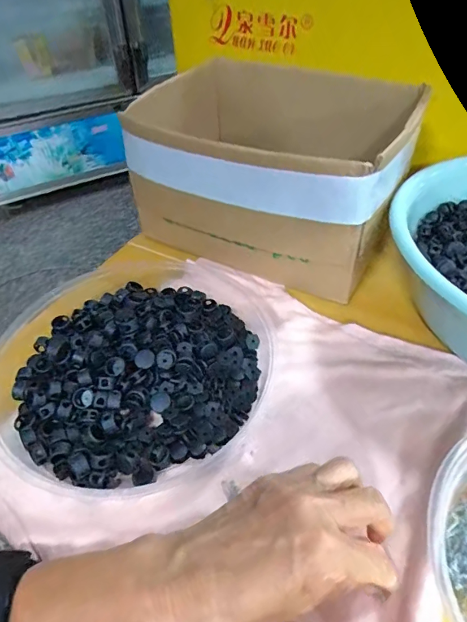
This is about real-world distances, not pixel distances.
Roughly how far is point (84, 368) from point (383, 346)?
262 millimetres

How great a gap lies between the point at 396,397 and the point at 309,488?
149mm

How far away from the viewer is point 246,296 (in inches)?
17.26

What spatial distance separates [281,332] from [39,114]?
1.20 meters

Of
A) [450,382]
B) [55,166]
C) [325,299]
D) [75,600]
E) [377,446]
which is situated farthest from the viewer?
[55,166]

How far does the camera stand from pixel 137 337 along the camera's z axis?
0.36 meters

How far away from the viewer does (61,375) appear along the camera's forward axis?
354 millimetres

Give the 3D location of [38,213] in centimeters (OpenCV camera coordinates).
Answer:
(-68.6, -34.6, 148.2)

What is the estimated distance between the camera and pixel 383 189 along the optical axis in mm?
369

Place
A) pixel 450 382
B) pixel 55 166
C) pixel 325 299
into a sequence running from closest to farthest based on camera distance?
1. pixel 450 382
2. pixel 325 299
3. pixel 55 166

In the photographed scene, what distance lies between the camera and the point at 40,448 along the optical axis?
31.4 centimetres

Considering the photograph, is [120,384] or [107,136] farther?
[107,136]

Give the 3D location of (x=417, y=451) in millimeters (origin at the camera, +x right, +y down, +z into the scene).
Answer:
(138, 106, 316)

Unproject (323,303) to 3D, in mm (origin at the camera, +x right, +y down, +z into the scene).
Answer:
(93, -7, 437)

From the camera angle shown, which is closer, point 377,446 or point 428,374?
point 377,446

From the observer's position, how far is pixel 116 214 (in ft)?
4.93

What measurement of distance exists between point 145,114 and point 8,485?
40.5 centimetres

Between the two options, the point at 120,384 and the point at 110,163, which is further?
the point at 110,163

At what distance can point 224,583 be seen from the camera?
0.685ft

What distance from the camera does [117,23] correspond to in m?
1.17

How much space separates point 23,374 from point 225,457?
18.7 cm

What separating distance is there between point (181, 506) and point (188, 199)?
284 mm

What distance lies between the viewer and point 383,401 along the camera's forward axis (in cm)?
34.8
